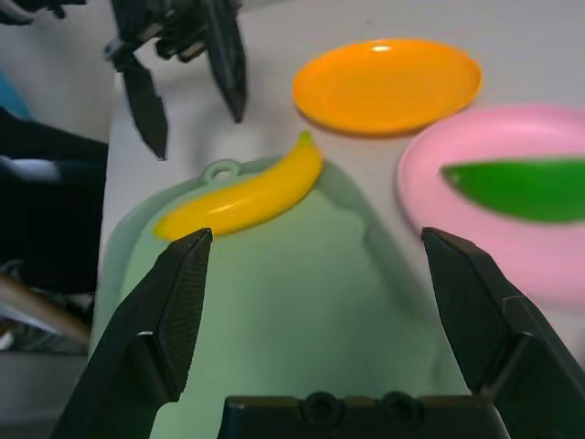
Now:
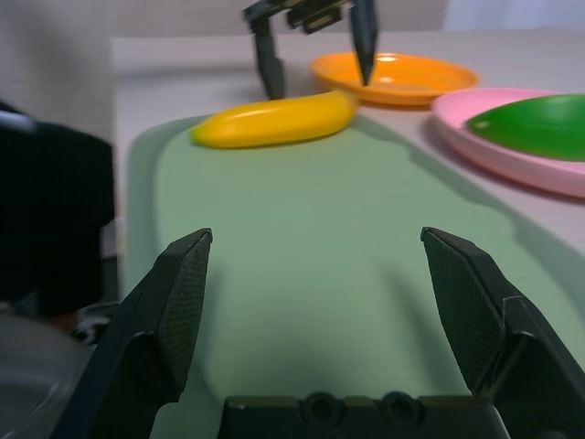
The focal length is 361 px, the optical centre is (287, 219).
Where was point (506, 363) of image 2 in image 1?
on the gripper
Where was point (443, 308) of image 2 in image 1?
on the gripper
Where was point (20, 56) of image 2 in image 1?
[59, 58]
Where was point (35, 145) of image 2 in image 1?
[62, 190]
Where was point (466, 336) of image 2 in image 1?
on the gripper
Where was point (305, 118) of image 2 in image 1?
[259, 198]
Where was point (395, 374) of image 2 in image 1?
out of view
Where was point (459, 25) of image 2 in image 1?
out of view
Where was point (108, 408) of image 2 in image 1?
on the gripper
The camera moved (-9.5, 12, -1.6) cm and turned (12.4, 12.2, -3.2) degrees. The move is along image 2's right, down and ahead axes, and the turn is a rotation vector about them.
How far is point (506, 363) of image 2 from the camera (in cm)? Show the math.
Match in image 1: it moves with the camera, so can't triangulate
Estimated depth ≈ 7.9 cm
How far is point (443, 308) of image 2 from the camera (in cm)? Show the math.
Match in image 1: it moves with the camera, so can't triangulate
Estimated depth ≈ 11.1 cm
